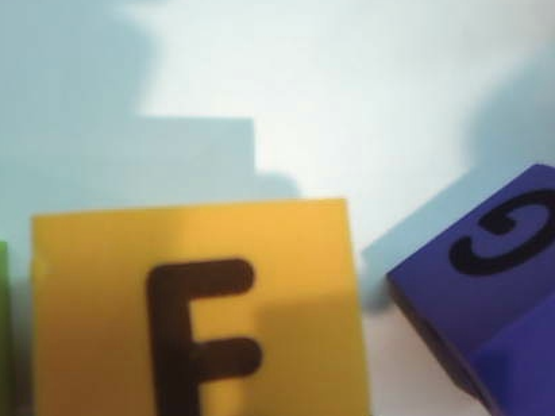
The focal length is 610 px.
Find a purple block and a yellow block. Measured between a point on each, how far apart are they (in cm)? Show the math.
Purple block: pixel (546, 301), depth ~ 12.0 cm
Yellow block: pixel (201, 380), depth ~ 9.0 cm
Difference across the image ~ 6.4 cm
Depth difference = 12.0 - 9.0 = 3.0 cm
Distance = sqrt(difference across the image**2 + depth difference**2) = sqrt(6.4**2 + 3.0**2) = 7.1 cm
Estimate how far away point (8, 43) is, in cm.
14.5
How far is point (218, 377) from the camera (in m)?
0.090
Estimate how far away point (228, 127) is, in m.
0.155
